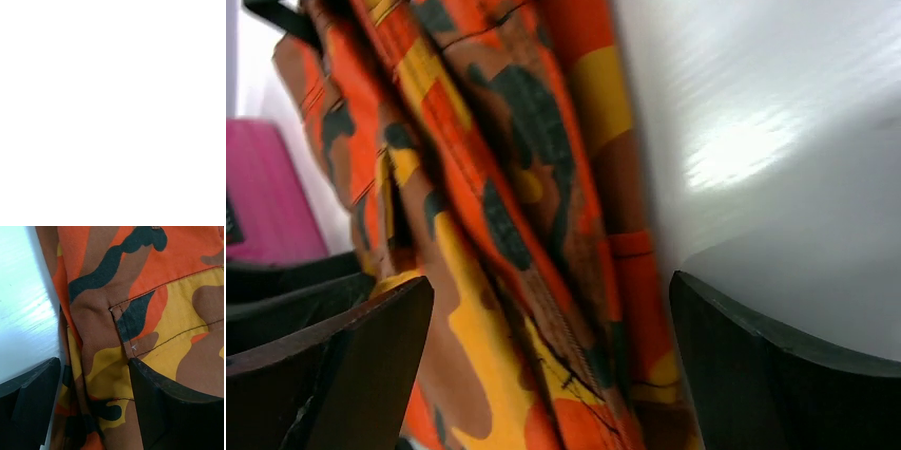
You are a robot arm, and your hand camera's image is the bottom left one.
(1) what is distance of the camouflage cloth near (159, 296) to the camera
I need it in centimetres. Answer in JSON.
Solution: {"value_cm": 14.9}
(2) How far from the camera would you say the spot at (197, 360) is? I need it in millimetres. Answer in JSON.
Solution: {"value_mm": 175}
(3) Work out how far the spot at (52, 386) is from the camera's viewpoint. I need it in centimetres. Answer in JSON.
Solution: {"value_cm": 13.2}
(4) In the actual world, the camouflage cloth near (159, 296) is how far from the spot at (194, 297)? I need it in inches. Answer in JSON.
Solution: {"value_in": 1.6}
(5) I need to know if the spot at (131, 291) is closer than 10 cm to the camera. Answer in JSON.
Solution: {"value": false}
